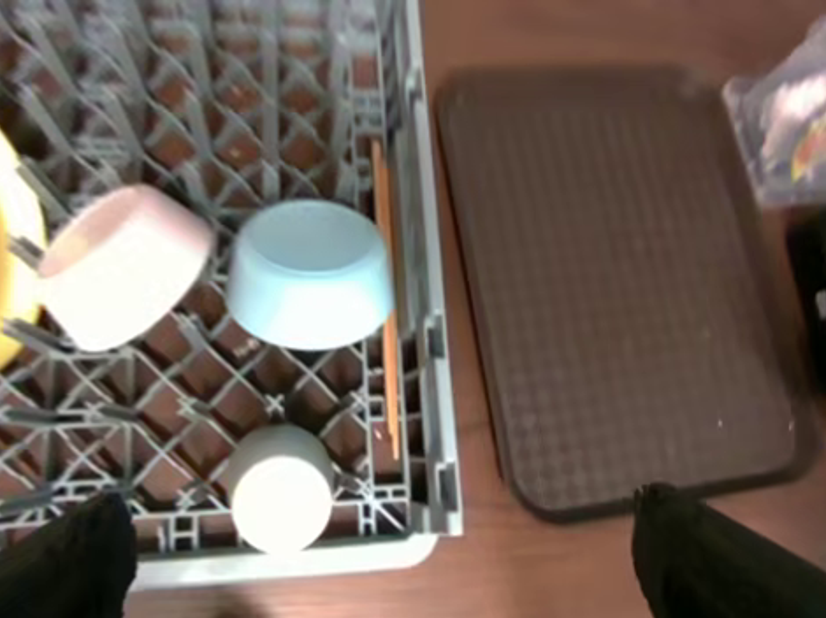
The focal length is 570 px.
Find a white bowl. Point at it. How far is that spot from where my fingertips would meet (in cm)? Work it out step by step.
Where the fingertips would meet: at (367, 518), depth: about 9.5 cm
White bowl: at (123, 265), depth: about 33.7 cm
Forward = object depth - fingertip depth = 33.7 - 9.5 = 24.2 cm
Right of the fingertips: about -14.7 cm
Down from the fingertips: about -6.4 cm
Total distance = sqrt(forward^2 + right^2 + down^2) = sqrt(24.2^2 + (-14.7)^2 + (-6.4)^2) = 29.0 cm
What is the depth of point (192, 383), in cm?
42.7
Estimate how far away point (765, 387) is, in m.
0.511
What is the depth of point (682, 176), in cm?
54.7
